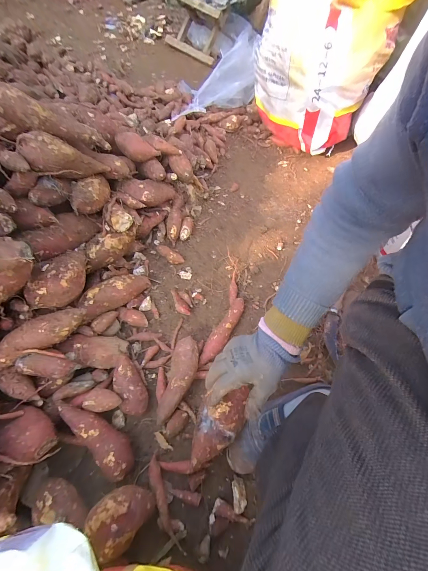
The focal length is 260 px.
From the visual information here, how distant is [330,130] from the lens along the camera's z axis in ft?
2.53

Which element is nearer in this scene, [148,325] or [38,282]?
[38,282]

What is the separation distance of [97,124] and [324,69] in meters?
0.58

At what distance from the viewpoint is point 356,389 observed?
0.19 m

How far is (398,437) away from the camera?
146mm

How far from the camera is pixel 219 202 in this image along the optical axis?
2.560 ft

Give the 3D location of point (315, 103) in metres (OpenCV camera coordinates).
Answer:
(0.277, -0.499, 0.703)

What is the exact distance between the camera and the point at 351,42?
0.64 m

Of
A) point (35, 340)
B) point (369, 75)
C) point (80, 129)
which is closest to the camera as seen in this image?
point (35, 340)

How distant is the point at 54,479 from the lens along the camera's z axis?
1.415 feet

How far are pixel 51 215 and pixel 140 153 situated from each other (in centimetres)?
26.0

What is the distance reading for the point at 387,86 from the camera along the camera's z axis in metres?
0.71

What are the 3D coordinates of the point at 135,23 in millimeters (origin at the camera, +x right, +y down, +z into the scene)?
(-339, -1130, 1107)

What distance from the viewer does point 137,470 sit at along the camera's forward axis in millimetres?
461

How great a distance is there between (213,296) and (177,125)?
54.4 cm

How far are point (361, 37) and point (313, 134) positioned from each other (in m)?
0.22

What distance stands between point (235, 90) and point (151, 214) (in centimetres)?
66.3

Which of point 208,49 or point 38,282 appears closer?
point 38,282

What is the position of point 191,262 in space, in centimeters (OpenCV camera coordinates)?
(-6.0, -6.0, 67.9)

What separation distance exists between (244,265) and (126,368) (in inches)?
14.86

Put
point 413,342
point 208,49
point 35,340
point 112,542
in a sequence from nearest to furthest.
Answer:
point 413,342 < point 112,542 < point 35,340 < point 208,49

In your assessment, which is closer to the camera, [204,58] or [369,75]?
[369,75]

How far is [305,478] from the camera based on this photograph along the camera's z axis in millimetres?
160
